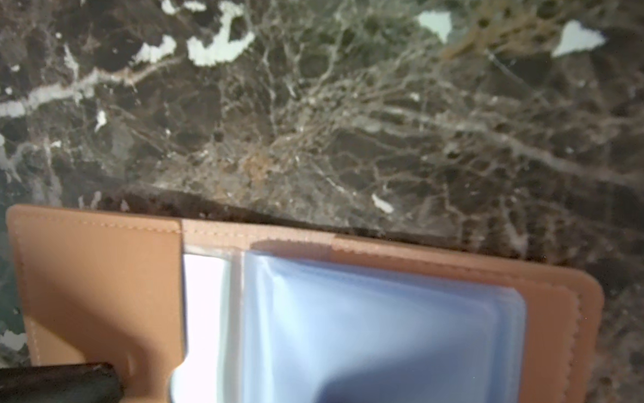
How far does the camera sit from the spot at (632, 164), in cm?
Around 7.4 centimetres.
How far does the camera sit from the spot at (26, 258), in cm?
Around 12.7 centimetres.
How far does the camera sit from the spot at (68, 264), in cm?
Around 12.0 centimetres.
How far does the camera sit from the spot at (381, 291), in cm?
Around 8.6 centimetres.
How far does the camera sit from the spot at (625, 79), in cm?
Around 7.3 centimetres.
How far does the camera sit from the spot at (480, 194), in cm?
Around 8.4 centimetres.
